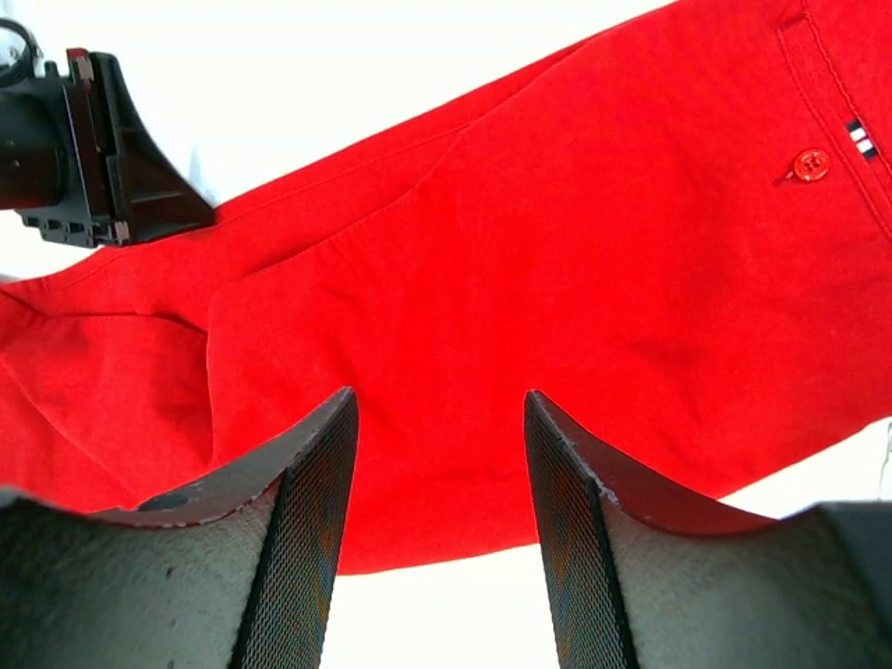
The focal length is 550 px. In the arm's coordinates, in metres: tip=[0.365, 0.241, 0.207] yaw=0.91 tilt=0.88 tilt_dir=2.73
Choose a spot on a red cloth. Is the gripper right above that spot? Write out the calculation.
Red cloth: pixel (595, 233)
Going straight down, the gripper lands at: (528, 358)
Offset right in the image ~ 0.036 m
Offset up in the image ~ 0.068 m
Image right, in the arm's axes = (cos(yaw), sin(yaw)) = (cos(0.91), sin(0.91)) = (0.614, 0.790)
Image up, in the arm's axes = (-sin(yaw), cos(yaw)) = (-0.790, 0.614)
Move = offset right * image right + offset up * image up = 0.036 * (0.614, 0.790) + 0.068 * (-0.790, 0.614) = (-0.032, 0.070) m
Goal = tip + move = (0.365, 0.241) + (-0.032, 0.070) = (0.333, 0.311) m
Distance to move = sqrt((-0.032)**2 + 0.070**2) = 0.077 m
Lined up (within 0.02 m)? 0.077 >= 0.02, so no
